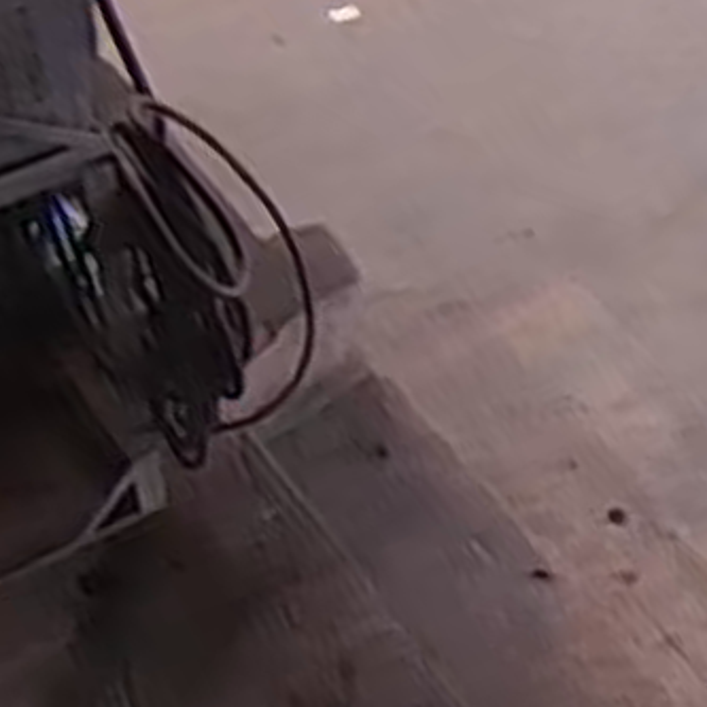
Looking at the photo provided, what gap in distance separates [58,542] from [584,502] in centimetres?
94.8

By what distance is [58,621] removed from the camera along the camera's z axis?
208.4 centimetres

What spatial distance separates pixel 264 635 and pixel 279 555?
11.6cm

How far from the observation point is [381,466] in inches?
100.53

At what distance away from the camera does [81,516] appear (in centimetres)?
215.7

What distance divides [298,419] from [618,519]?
571mm

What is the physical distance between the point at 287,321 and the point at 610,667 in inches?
25.55

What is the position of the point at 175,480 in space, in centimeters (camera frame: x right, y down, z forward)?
(-23.3, 16.7, 221.4)

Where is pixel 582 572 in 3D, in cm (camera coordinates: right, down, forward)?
(36.0, 34.3, 264.7)

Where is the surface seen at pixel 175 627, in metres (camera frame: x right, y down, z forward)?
(-0.220, 0.338, 2.091)

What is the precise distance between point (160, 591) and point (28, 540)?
0.180m

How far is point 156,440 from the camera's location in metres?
2.079

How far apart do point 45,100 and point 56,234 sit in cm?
60.1

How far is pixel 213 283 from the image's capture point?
1.772 m

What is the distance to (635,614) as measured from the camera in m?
2.601

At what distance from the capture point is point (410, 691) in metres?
2.035

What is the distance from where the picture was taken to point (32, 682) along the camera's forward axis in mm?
2047

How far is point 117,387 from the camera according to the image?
2173mm
